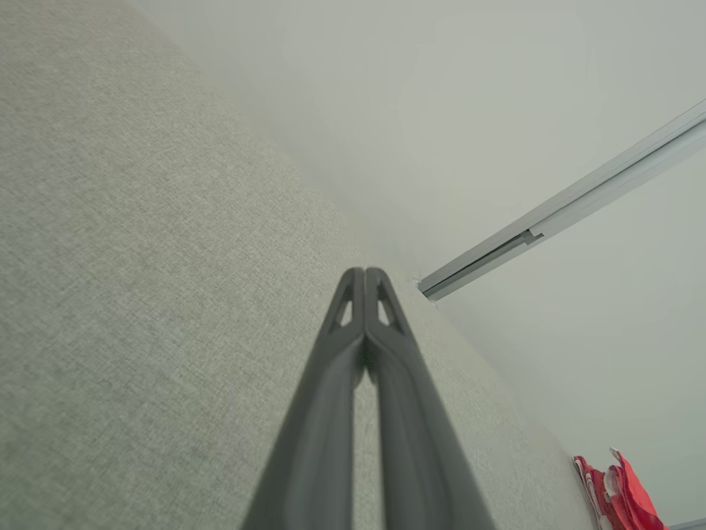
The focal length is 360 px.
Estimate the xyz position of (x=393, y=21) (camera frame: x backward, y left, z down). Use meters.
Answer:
(-0.572, -0.067, -0.398)

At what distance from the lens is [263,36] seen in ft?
2.067

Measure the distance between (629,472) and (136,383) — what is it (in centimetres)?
62.9

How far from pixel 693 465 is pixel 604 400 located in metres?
0.363

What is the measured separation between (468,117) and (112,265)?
597mm

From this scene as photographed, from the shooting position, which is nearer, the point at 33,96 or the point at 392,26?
the point at 33,96

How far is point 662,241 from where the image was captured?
25.29 inches

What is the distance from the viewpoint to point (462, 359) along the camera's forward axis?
1.414 ft

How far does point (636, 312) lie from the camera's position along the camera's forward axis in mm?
726

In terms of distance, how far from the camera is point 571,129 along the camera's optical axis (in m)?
0.589

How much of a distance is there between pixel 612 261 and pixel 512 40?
1.506 feet

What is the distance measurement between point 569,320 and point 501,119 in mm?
465

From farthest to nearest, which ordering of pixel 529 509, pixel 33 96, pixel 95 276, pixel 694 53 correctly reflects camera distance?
pixel 694 53 > pixel 529 509 > pixel 33 96 > pixel 95 276

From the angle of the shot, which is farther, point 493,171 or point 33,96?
point 493,171

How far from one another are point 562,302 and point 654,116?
0.388 metres

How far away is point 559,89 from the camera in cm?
56.3

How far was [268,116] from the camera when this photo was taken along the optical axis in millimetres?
695

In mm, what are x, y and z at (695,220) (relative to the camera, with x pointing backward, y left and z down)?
(-609, -626, -81)

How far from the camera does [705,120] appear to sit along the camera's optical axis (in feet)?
1.752

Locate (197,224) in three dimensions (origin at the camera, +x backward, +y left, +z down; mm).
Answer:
(-245, 102, -27)

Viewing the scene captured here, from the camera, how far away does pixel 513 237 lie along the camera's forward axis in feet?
2.347

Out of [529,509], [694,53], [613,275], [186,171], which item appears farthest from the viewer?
[613,275]

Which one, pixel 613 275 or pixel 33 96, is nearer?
pixel 33 96
